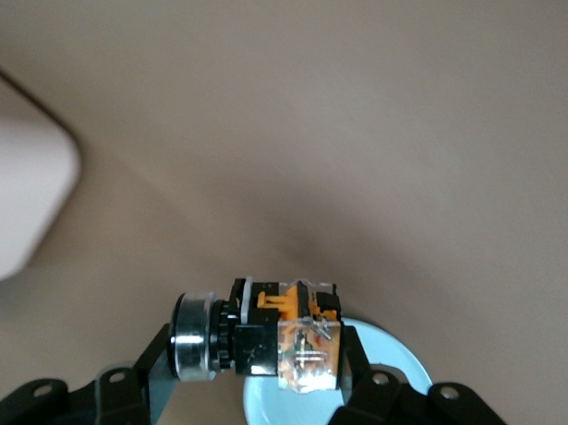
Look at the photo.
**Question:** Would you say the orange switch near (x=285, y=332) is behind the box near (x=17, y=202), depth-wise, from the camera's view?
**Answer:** no

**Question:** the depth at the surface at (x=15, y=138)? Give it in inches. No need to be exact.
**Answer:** about 11 in

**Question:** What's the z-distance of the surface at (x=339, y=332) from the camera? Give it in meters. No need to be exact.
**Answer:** about 0.14 m

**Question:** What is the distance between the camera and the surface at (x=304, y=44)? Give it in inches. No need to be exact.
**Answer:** about 13 in

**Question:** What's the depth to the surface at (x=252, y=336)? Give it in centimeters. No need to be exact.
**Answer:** about 14 cm

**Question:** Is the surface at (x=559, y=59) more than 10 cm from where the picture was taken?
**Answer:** yes

